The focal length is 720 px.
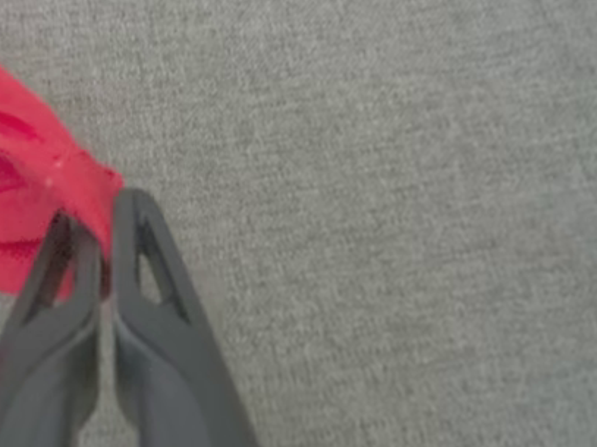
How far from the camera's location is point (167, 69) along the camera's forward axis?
148 mm

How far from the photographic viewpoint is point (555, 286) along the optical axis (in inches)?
5.56

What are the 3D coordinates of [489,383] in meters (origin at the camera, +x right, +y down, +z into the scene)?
(0.031, 0.026, 0.135)

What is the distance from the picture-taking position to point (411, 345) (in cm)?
13.5

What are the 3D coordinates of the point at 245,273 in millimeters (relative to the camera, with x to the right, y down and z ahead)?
(-10, 9, 137)

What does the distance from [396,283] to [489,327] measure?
0.02m

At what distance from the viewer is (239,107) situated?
5.77 inches

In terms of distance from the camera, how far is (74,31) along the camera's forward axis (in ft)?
0.49

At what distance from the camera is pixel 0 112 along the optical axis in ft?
0.40

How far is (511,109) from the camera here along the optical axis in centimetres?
15.1

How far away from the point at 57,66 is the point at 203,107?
0.108ft

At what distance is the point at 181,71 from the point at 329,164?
3.6cm

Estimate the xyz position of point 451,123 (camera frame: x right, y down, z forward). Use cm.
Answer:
(2.9, -2.0, 14.9)

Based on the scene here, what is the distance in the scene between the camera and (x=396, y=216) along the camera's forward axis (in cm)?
14.2

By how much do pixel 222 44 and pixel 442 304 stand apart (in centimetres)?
6.6

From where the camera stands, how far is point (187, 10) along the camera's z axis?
15.3cm
